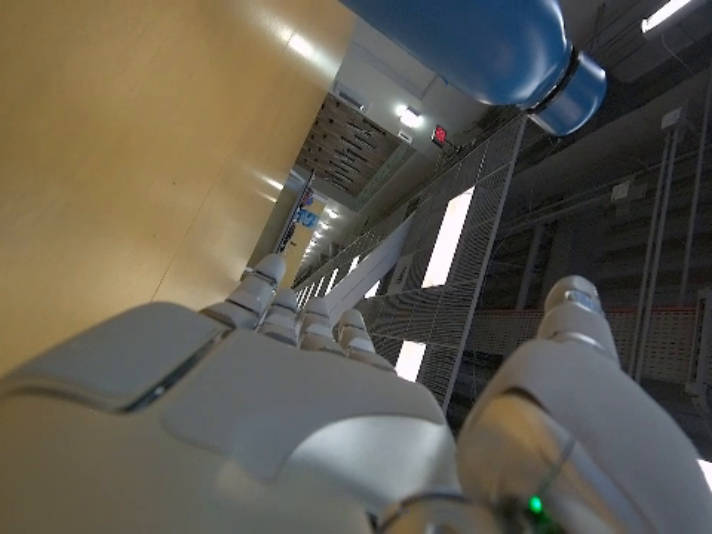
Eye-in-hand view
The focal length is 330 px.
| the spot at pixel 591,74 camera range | 0.18 m |
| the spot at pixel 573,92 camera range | 0.19 m |
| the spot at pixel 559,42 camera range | 0.17 m |
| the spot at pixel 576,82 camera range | 0.18 m |
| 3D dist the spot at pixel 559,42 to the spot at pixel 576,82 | 0.03 m |
